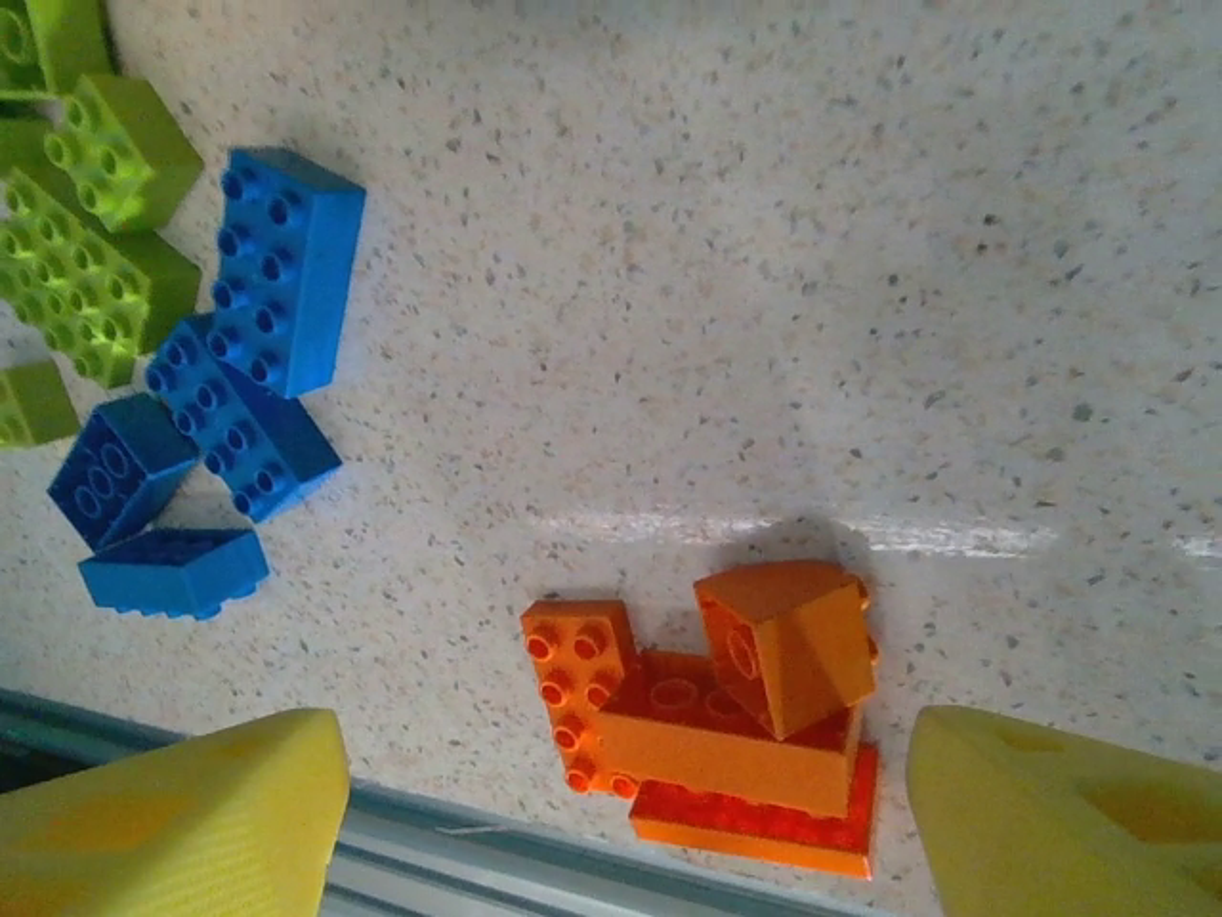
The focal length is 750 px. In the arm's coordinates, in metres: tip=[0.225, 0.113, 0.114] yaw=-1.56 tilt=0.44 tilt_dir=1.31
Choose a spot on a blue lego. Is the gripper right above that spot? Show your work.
Blue lego: at (128, 459)
Spot straight below the gripper: (799, 471)
Offset right in the picture: about -0.231 m
Offset up in the picture: about -0.021 m
Picture right, in the arm's axes = (cos(yaw), sin(yaw)) = (cos(-1.56), sin(-1.56)) = (0.011, -1.000)
Picture up, in the arm's axes = (-sin(yaw), cos(yaw)) = (1.000, 0.011)
Move = offset right * picture right + offset up * picture up = -0.231 * (0.011, -1.000) + (-0.021) * (1.000, 0.011) = (-0.024, 0.231) m
Target = tip + move = (0.225, 0.113) + (-0.024, 0.231) = (0.201, 0.344) m
Distance to move = sqrt((-0.024)^2 + 0.231^2) = 0.232 m
Lined up (within 0.02 m)? 0.232 >= 0.02, so no
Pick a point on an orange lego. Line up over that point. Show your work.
Orange lego: at (783, 621)
Spot straight below the gripper: (799, 471)
Offset right in the picture: about 0.004 m
Offset up in the picture: about -0.027 m
Picture right, in the arm's axes = (cos(yaw), sin(yaw)) = (cos(-1.56), sin(-1.56)) = (0.011, -1.000)
Picture up, in the arm's axes = (-sin(yaw), cos(yaw)) = (1.000, 0.011)
Move = offset right * picture right + offset up * picture up = 0.004 * (0.011, -1.000) + (-0.027) * (1.000, 0.011) = (-0.027, -0.004) m
Target = tip + move = (0.225, 0.113) + (-0.027, -0.004) = (0.198, 0.109) m
Distance to move = sqrt((-0.027)^2 + (-0.004)^2) = 0.027 m
Lined up to begin with (within 0.02 m)? 0.027 >= 0.02, so no
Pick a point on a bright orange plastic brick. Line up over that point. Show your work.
Bright orange plastic brick: at (715, 822)
Spot straight below the gripper: (799, 471)
Offset right in the picture: about -0.010 m
Offset up in the picture: about -0.089 m
Picture right, in the arm's axes = (cos(yaw), sin(yaw)) = (cos(-1.56), sin(-1.56)) = (0.011, -1.000)
Picture up, in the arm's axes = (-sin(yaw), cos(yaw)) = (1.000, 0.011)
Move = offset right * picture right + offset up * picture up = -0.010 * (0.011, -1.000) + (-0.089) * (1.000, 0.011) = (-0.089, 0.009) m
Target = tip + move = (0.225, 0.113) + (-0.089, 0.009) = (0.136, 0.122) m
Distance to move = sqrt((-0.089)^2 + 0.009^2) = 0.089 m
Lined up to begin with (within 0.02 m)? 0.089 >= 0.02, so no
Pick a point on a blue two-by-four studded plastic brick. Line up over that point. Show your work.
Blue two-by-four studded plastic brick: at (172, 572)
Spot straight below the gripper: (799, 471)
Offset right in the picture: about -0.206 m
Offset up in the picture: about -0.056 m
Picture right, in the arm's axes = (cos(yaw), sin(yaw)) = (cos(-1.56), sin(-1.56)) = (0.011, -1.000)
Picture up, in the arm's axes = (-sin(yaw), cos(yaw)) = (1.000, 0.011)
Move = offset right * picture right + offset up * picture up = -0.206 * (0.011, -1.000) + (-0.056) * (1.000, 0.011) = (-0.058, 0.205) m
Target = tip + move = (0.225, 0.113) + (-0.058, 0.205) = (0.167, 0.318) m
Distance to move = sqrt((-0.058)^2 + 0.205^2) = 0.213 m
Lined up to begin with (within 0.02 m)? 0.213 >= 0.02, so no
